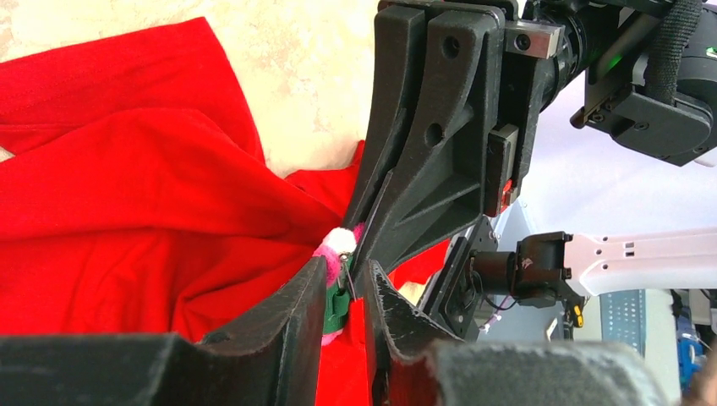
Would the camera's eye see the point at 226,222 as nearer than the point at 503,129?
No

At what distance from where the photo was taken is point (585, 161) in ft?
2.151

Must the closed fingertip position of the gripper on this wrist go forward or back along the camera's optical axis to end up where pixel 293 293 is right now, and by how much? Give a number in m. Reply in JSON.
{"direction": "back", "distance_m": 0.047}

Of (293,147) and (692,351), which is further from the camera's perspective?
(692,351)

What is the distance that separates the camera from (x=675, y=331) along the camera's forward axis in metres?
2.441

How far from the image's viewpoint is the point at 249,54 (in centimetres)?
29.9

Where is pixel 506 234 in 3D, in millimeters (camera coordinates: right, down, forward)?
(266, 56, 677)

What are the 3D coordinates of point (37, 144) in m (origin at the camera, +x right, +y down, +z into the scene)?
(-0.170, -0.031, 0.188)

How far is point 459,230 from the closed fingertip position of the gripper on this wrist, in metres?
0.070

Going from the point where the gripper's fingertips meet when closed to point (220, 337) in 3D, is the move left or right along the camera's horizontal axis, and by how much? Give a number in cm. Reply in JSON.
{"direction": "left", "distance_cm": 2.1}

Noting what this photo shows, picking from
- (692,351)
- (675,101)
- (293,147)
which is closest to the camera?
(675,101)

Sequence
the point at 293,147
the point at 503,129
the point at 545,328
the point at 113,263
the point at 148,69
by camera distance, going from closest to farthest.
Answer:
the point at 503,129 < the point at 113,263 < the point at 148,69 < the point at 293,147 < the point at 545,328

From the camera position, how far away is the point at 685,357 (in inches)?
93.23

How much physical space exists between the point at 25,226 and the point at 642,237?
20.07 inches

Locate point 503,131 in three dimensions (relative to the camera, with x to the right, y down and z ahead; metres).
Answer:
(0.062, -0.032, 0.161)

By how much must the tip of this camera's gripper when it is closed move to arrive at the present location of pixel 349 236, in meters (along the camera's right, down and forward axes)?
(0.001, -0.010, 0.016)

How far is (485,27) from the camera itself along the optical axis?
128mm

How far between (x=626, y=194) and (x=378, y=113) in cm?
68.1

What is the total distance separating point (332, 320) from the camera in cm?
16.0

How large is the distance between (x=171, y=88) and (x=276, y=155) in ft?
0.307

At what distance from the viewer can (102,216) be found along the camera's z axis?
0.197 m

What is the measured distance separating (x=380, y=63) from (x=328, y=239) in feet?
0.264

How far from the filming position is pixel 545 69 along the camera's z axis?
0.479 feet

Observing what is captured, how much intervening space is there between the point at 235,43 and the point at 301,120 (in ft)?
0.269

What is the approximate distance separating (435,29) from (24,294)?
230 millimetres

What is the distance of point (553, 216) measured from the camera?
761mm

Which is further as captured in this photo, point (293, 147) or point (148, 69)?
point (293, 147)
